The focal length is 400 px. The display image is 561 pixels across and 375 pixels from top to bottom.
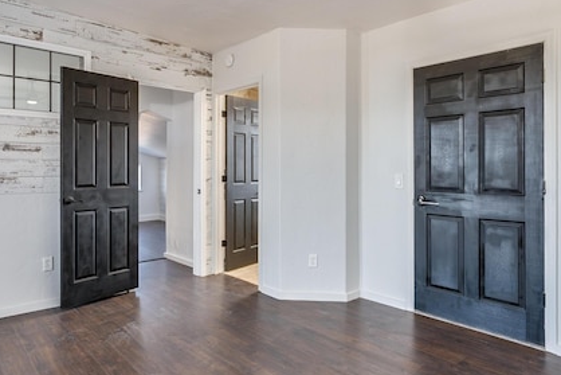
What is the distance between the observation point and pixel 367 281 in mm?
3949

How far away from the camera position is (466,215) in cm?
327

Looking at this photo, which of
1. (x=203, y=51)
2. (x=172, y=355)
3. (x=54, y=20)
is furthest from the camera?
(x=203, y=51)

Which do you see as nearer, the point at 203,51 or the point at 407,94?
the point at 407,94

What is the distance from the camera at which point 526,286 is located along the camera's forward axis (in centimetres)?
300

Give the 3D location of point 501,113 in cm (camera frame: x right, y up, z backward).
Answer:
(163, 55, -307)

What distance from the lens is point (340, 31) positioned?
12.3 ft

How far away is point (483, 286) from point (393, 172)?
1.16m

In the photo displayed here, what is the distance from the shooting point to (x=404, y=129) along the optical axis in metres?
3.63

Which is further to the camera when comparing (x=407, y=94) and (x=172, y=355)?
(x=407, y=94)

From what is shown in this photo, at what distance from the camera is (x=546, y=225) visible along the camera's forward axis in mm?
2905

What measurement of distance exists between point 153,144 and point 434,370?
24.3ft

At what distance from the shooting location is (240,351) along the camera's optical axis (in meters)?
2.73

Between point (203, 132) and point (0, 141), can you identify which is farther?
point (203, 132)

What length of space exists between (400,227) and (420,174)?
0.52m

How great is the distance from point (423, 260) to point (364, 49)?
204 cm

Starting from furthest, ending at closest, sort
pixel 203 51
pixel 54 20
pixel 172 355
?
pixel 203 51
pixel 54 20
pixel 172 355

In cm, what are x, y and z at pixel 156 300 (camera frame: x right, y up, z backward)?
(-117, -106, -368)

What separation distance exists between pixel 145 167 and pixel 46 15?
6283mm

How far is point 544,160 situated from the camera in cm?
290

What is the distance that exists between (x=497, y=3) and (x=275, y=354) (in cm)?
301

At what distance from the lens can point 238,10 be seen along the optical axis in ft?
10.8

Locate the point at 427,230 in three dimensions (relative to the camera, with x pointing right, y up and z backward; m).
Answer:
(1.24, -0.36, -3.51)
